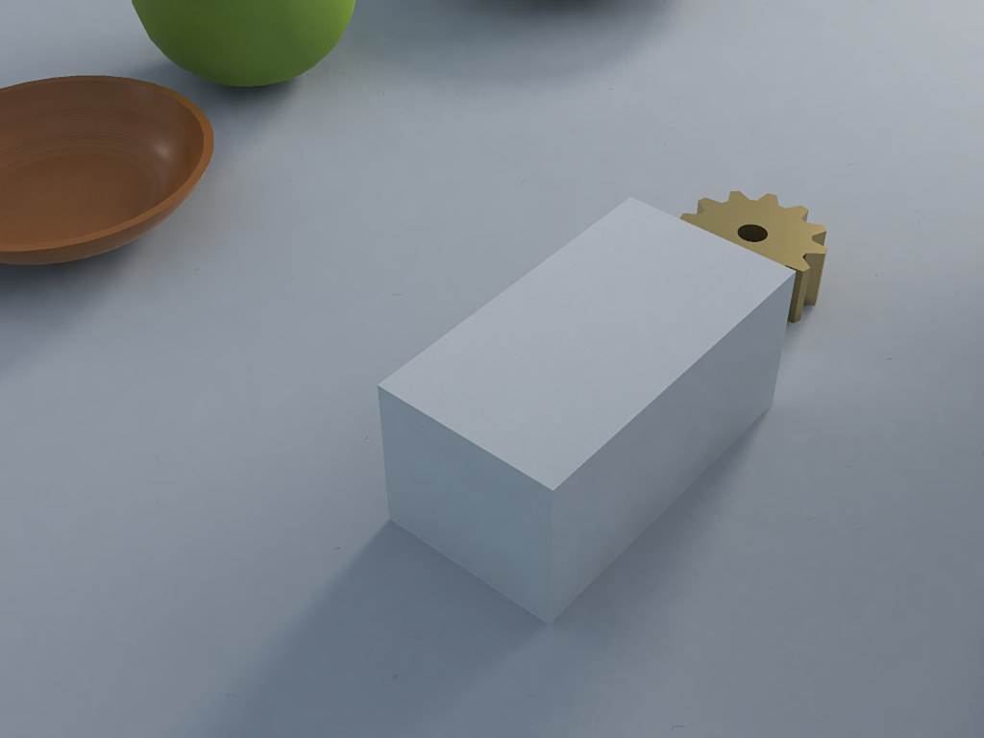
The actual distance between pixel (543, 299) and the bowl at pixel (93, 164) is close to 18.5 centimetres.
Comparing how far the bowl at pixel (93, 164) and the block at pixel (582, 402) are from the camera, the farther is the bowl.
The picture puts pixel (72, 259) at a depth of 37.9 centimetres.
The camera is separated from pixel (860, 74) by 47.0 centimetres.
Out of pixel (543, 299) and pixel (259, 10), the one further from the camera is pixel (259, 10).
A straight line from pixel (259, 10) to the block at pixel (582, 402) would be 20.5 centimetres long.
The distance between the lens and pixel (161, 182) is 41.5 centimetres.
